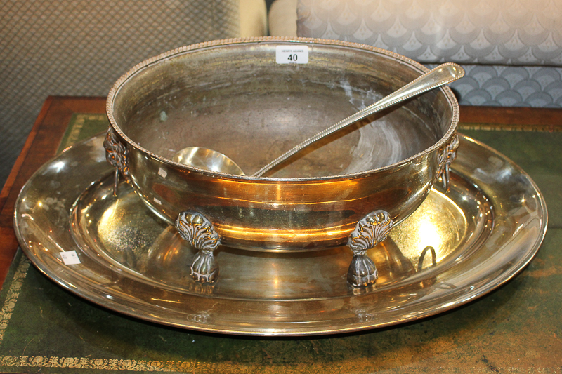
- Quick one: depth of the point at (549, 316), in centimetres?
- approx. 80.9 centimetres
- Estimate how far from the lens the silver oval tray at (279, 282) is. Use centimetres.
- approx. 82.0 centimetres
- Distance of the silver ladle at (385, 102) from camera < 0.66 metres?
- no
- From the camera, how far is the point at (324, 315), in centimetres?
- approx. 75.1 centimetres
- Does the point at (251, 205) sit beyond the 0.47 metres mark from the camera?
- yes
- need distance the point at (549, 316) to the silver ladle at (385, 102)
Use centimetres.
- approx. 28.6 centimetres
